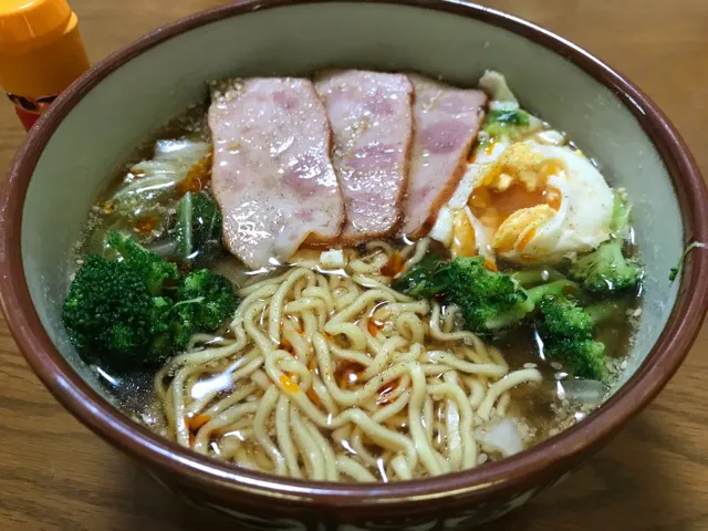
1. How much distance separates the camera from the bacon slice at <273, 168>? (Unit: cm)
Around 32.2 cm.
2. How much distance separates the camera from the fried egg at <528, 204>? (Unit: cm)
Around 31.8 cm.
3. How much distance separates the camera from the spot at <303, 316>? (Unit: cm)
Around 29.1 cm.
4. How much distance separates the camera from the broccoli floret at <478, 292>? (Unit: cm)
Around 28.5 cm.
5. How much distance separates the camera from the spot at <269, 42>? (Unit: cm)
Around 34.1 cm.
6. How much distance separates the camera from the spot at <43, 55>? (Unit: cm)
Around 31.1 cm.
